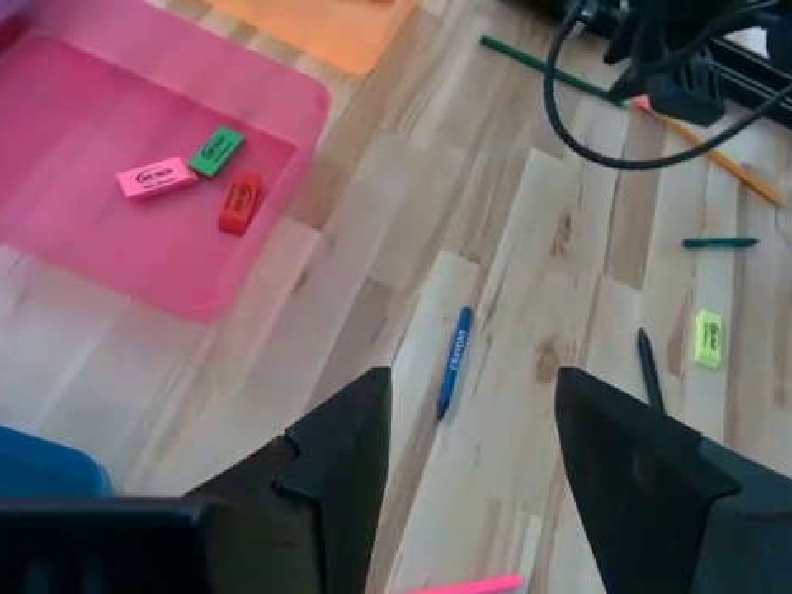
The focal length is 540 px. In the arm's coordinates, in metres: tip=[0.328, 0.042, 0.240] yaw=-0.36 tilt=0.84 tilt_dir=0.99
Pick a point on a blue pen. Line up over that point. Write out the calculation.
Blue pen: pixel (456, 358)
Where the gripper would land: (351, 513)
Gap right in the image ≈ 0.067 m
Gap up in the image ≈ 0.106 m
Image right, in the arm's axes = (cos(yaw), sin(yaw)) = (cos(-0.36), sin(-0.36)) = (0.936, -0.352)
Image up, in the arm's axes = (-sin(yaw), cos(yaw)) = (0.352, 0.936)
Move = gap right × image right + gap up × image up = 0.067 × (0.936, -0.352) + 0.106 × (0.352, 0.936) = (0.100, 0.076) m
Goal = tip + move = (0.328, 0.042) + (0.100, 0.076) = (0.428, 0.118) m
Length of the move = √(0.100² + 0.076²) = 0.126 m
Already lined up (within 0.02 m)? 0.126 ≥ 0.02, so no
